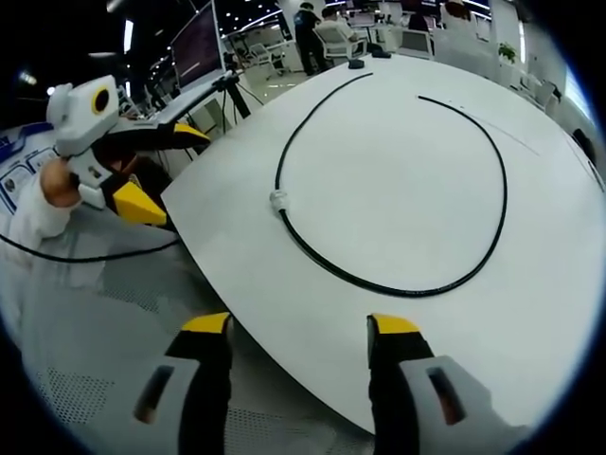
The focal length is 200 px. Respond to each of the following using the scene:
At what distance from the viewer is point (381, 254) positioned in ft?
0.640

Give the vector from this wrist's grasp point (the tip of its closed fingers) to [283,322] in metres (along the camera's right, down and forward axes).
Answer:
(-0.023, 0.033, 0.060)

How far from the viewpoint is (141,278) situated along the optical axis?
0.194m

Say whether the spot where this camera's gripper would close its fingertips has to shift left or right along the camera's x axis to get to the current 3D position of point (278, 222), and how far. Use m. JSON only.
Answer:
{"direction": "left", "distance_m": 0.034}

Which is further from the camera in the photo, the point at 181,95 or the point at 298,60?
the point at 298,60

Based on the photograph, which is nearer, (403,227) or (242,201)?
(403,227)

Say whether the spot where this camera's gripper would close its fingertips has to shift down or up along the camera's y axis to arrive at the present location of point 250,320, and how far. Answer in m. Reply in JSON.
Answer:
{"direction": "down", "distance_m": 0.038}

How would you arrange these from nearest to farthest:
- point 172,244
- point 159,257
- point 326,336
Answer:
point 326,336
point 159,257
point 172,244

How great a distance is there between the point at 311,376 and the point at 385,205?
204mm

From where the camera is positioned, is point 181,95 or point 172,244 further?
point 181,95

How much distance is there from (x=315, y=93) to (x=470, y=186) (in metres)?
0.463

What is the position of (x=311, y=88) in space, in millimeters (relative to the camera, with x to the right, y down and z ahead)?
(29, -425, 500)

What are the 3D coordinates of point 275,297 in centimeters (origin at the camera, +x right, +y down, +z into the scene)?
(-2.9, 7.3, 20.3)

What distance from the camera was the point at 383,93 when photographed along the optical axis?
0.387 meters

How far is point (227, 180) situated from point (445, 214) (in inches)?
13.73

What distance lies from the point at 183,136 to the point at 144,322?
0.218 m

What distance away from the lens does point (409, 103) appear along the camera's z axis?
0.338m

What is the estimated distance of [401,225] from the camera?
205 mm

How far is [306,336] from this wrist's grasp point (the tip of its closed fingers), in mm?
62

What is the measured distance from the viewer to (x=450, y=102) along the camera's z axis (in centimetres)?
31.3

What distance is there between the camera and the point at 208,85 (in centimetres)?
35.7

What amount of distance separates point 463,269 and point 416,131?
0.826 ft

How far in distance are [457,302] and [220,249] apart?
294 mm

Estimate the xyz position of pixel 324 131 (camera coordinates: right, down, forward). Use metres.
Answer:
(0.041, -0.183, 0.343)

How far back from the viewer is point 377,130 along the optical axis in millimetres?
307

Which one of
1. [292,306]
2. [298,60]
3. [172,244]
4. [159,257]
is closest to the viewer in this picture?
[292,306]

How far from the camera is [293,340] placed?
17.3 centimetres
